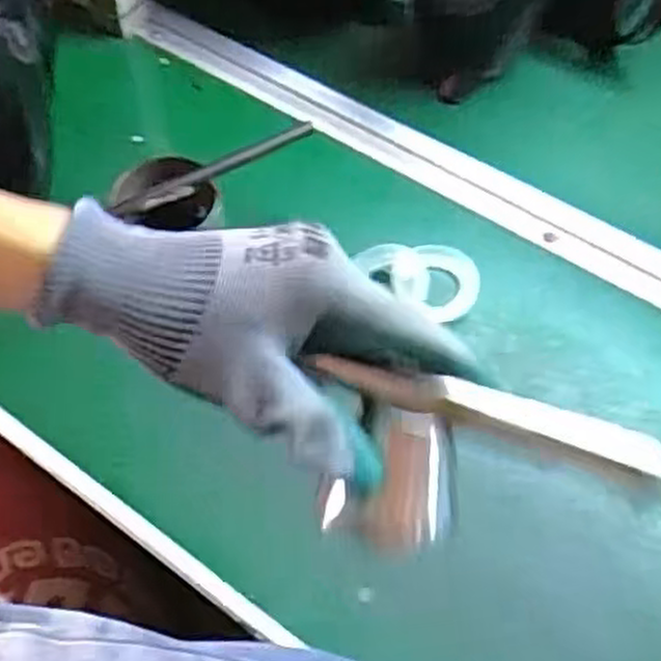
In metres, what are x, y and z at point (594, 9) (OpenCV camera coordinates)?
(0.221, -0.271, 0.715)

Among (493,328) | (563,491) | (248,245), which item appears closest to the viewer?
(248,245)

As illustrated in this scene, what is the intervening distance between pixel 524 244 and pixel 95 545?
376mm

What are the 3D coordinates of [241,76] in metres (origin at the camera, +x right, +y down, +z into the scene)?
(-0.077, -0.217, 0.706)

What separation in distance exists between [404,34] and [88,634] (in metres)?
0.526

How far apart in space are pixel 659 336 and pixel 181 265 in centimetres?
38.4

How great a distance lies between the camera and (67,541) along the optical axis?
22.63 inches

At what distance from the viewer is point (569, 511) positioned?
19.68 inches

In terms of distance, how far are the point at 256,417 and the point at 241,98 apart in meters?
0.441

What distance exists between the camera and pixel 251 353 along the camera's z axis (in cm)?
31.5

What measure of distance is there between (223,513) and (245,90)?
1.196 feet

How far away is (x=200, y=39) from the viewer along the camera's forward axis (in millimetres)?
717

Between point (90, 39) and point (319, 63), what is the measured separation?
200 mm

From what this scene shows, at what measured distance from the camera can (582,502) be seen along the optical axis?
0.502 meters

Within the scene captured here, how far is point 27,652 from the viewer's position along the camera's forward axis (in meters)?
0.381

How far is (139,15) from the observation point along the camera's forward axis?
0.728 metres

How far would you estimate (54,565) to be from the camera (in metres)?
0.567

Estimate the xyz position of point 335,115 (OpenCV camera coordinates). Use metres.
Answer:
(0.003, -0.176, 0.680)

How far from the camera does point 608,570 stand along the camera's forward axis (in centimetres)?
49.0

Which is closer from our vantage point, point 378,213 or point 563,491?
point 563,491

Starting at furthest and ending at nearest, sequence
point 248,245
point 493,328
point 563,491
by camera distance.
point 493,328 > point 563,491 > point 248,245

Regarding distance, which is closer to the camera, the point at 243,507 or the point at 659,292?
the point at 243,507
